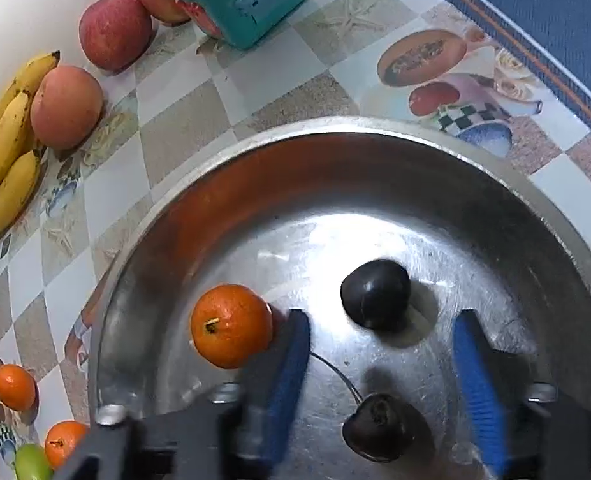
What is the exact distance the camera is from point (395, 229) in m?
0.17

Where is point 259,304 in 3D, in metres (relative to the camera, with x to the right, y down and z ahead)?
(-0.016, 0.027, 0.163)

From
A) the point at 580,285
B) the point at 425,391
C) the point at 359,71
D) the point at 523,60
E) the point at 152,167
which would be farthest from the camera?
the point at 152,167

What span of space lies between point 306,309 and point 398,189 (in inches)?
2.65

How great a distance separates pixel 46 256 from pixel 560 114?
36.7 cm

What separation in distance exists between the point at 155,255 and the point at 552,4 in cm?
27.3

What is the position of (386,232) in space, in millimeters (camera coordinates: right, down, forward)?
(40, -3, 169)

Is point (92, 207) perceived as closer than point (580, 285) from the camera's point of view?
No

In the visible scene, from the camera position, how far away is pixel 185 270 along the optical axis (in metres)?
0.20

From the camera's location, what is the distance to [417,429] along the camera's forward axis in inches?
5.48

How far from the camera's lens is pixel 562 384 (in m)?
0.11

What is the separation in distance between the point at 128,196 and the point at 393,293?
0.19m

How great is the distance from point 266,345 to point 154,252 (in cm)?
7.7

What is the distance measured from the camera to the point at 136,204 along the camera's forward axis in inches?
9.61

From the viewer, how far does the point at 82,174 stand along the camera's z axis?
0.947ft

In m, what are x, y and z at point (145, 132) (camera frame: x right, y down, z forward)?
(-0.114, -0.076, 0.267)

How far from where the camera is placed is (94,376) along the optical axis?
17.8 cm

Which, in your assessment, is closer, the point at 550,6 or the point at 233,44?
the point at 550,6

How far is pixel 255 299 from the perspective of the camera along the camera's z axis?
164 mm

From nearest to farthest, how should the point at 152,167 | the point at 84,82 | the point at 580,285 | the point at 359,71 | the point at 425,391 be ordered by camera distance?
the point at 580,285
the point at 425,391
the point at 359,71
the point at 152,167
the point at 84,82

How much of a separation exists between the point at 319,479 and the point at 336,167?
13.9 centimetres

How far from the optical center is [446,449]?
0.431ft

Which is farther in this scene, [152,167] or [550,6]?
[152,167]
